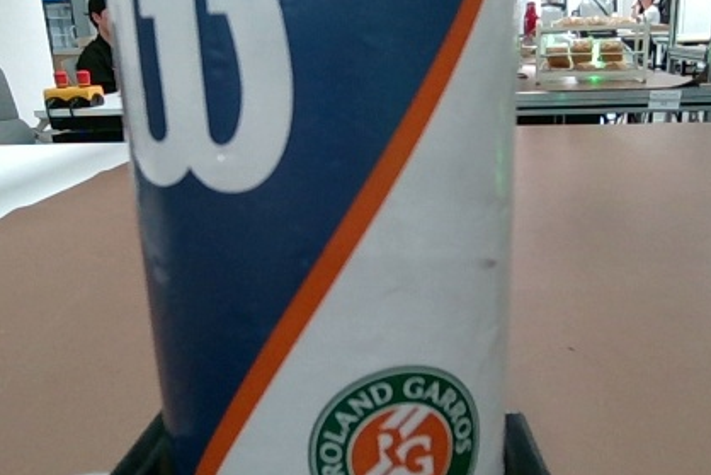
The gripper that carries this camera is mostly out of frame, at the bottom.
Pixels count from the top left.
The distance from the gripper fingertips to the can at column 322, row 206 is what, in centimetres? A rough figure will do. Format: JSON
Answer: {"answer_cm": 9}
